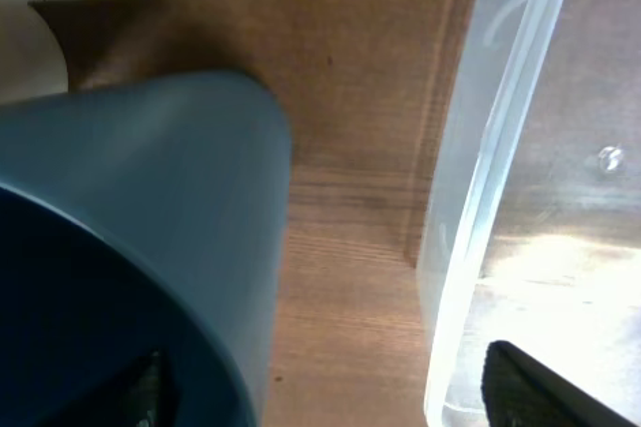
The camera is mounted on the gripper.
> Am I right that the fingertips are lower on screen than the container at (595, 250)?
Yes.
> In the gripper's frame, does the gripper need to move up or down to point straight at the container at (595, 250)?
It's down.
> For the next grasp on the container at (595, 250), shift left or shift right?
For the container at (595, 250), it's right.
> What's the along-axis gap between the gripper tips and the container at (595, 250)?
135 mm forward.
